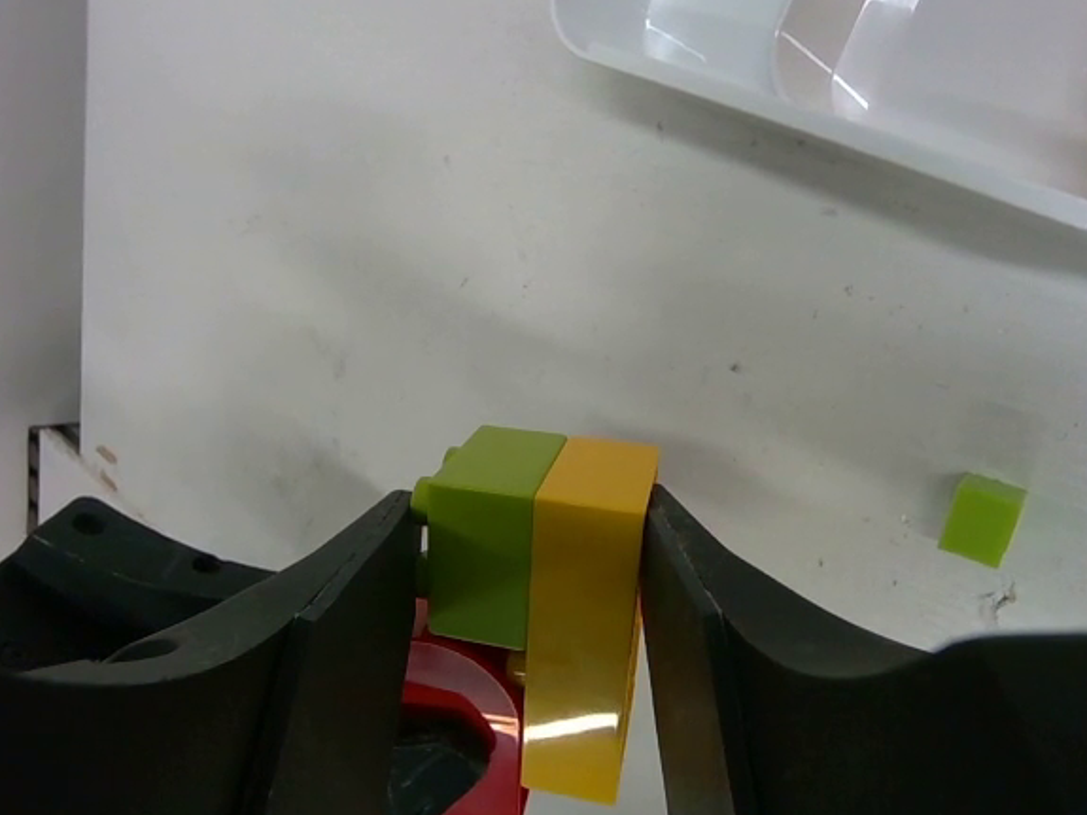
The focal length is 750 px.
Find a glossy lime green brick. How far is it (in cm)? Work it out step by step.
Position in the image: (987, 509)
Opposite edges: (970, 557), (995, 480)
Size in pixels = sqrt((995 - 970)**2 + (557 - 480)**2) = 81 px
Physical size ~ 1.9 cm
Distance = focal length * physical size / size in pixels = 750 * 1.9 / 81 = 17.6 cm
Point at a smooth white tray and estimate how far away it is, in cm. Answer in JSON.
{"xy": [987, 69], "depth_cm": 16.3}
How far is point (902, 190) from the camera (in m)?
0.180
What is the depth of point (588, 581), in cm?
12.9
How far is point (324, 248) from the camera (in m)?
0.323
